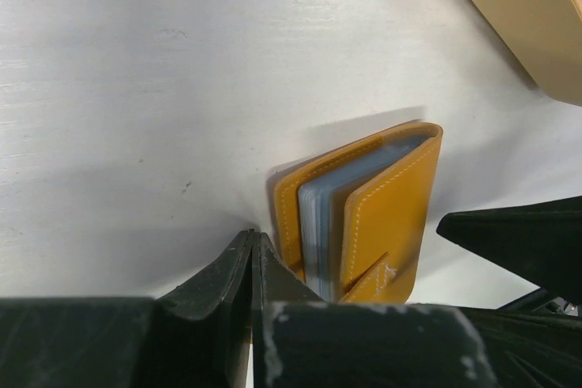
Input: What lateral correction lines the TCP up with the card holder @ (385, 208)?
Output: That's 2.0in to the right.
